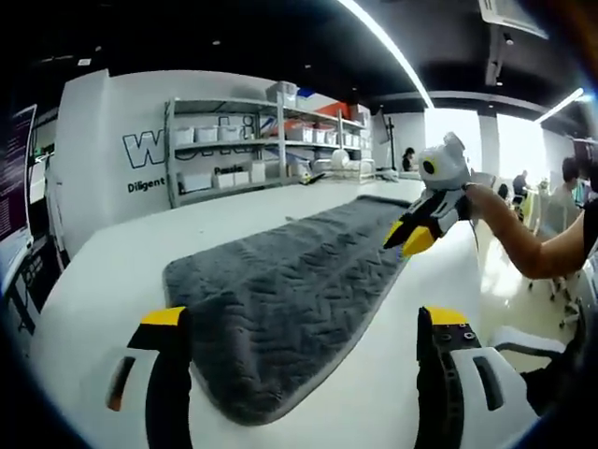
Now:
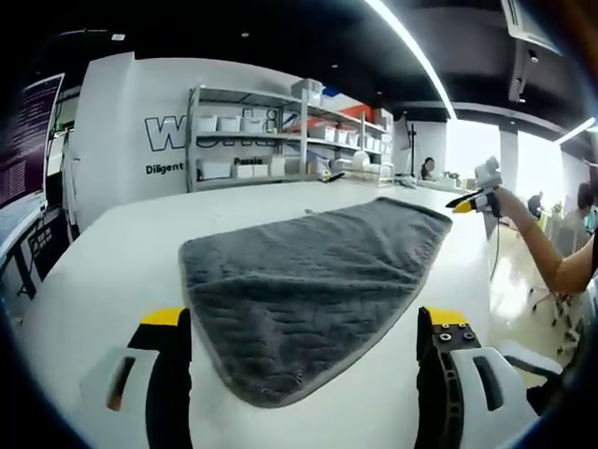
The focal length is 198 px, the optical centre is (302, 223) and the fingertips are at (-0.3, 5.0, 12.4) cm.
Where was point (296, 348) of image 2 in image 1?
[272, 367]
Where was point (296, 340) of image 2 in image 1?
[272, 357]
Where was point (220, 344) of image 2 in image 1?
[203, 368]
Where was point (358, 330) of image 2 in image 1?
[330, 341]
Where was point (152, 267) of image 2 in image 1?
[139, 292]
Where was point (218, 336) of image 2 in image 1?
[201, 360]
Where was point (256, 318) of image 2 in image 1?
[235, 338]
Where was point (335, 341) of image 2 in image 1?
[309, 355]
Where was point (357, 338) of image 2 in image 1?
[330, 348]
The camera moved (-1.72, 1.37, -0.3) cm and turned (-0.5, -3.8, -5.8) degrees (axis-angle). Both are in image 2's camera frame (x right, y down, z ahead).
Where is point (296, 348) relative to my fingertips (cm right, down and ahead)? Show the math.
Same point in image 1: (272, 367)
Lens distortion: too large to triangulate
Depth ≈ 13.4 cm
Right of the camera ≈ -0.5 cm
Down from the camera ≈ 9.9 cm
Offset = (right, down, depth) - fingertips = (-0.5, 9.9, 13.4) - (-0.3, 5.0, 12.4) = (-0.2, 4.9, 1.0) cm
Is that point where the fingertips would close? no
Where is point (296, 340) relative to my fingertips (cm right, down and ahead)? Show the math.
Same point in image 1: (272, 357)
Lens distortion: too large to triangulate
Depth ≈ 14.3 cm
Right of the camera ≈ -0.5 cm
Down from the camera ≈ 9.6 cm
Offset = (right, down, depth) - fingertips = (-0.5, 9.6, 14.3) - (-0.3, 5.0, 12.4) = (-0.2, 4.6, 1.9) cm
Is that point where the fingertips would close? no
